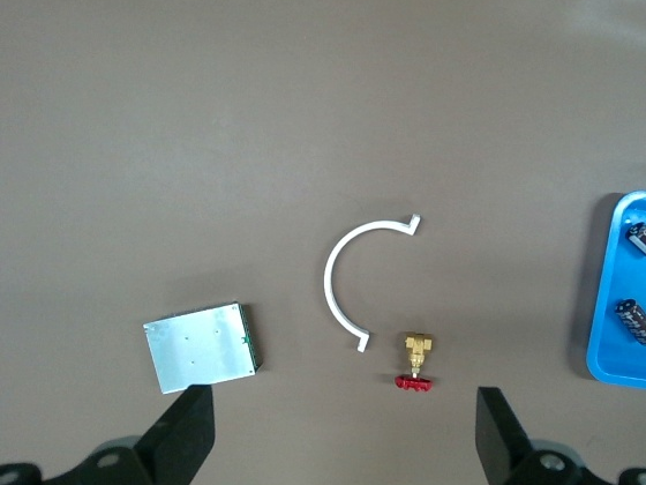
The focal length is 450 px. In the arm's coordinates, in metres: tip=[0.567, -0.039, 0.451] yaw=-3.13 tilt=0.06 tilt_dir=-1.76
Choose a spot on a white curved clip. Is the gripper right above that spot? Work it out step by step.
White curved clip: at (329, 281)
Going straight down, the gripper lands at: (362, 275)
Gap right in the picture ≈ -0.044 m
Gap up in the picture ≈ -0.004 m
Picture right, in the arm's axes = (cos(yaw), sin(yaw)) = (cos(-3.13), sin(-3.13)) = (-1.000, -0.012)
Picture up, in the arm's axes = (-sin(yaw), cos(yaw)) = (0.012, -1.000)
Move = gap right × picture right + gap up × picture up = -0.044 × (-1.000, -0.012) + (-0.004) × (0.012, -1.000) = (0.044, 0.005) m
Goal = tip + move = (0.567, -0.039) + (0.044, 0.005) = (0.611, -0.034) m
Length of the move = √(0.044² + 0.005²) = 0.044 m
Lined up (within 0.02 m)? 0.044 ≥ 0.02, so no
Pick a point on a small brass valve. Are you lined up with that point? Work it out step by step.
Small brass valve: at (415, 359)
Going straight down, the gripper lands at: (362, 275)
Gap right in the picture ≈ 0.069 m
Gap up in the picture ≈ -0.112 m
Picture right, in the arm's axes = (cos(yaw), sin(yaw)) = (cos(-3.13), sin(-3.13)) = (-1.000, -0.012)
Picture up, in the arm's axes = (-sin(yaw), cos(yaw)) = (0.012, -1.000)
Move = gap right × picture right + gap up × picture up = 0.069 × (-1.000, -0.012) + (-0.112) × (0.012, -1.000) = (-0.070, 0.111) m
Goal = tip + move = (0.567, -0.039) + (-0.070, 0.111) = (0.497, 0.072) m
Length of the move = √((-0.070)² + 0.111²) = 0.131 m
Lined up (within 0.02 m)? 0.131 ≥ 0.02, so no
